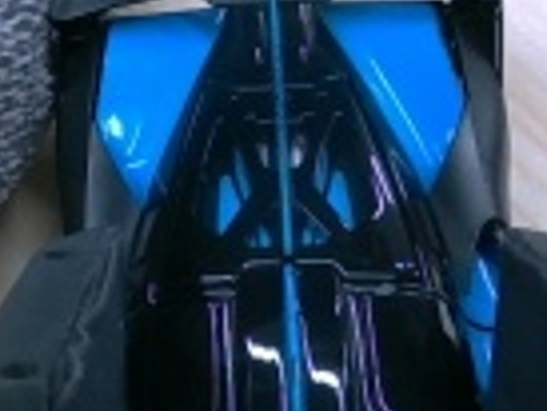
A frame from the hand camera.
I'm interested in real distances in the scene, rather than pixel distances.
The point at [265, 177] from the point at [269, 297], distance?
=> 3.0 cm
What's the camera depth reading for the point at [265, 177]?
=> 11.8 cm
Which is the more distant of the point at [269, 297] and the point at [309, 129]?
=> the point at [309, 129]
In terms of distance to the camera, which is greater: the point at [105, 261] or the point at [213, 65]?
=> the point at [213, 65]
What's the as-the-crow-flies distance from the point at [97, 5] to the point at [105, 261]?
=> 6.0 cm
